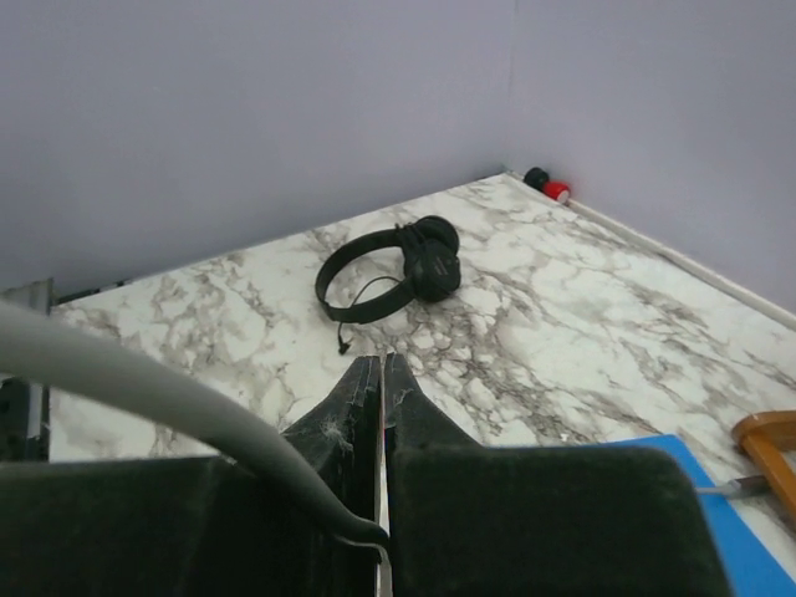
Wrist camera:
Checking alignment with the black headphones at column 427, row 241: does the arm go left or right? right
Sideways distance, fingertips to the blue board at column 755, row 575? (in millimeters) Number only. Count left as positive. -238
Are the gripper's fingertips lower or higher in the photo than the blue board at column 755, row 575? higher
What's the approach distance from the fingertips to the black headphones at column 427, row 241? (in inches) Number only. 13.3
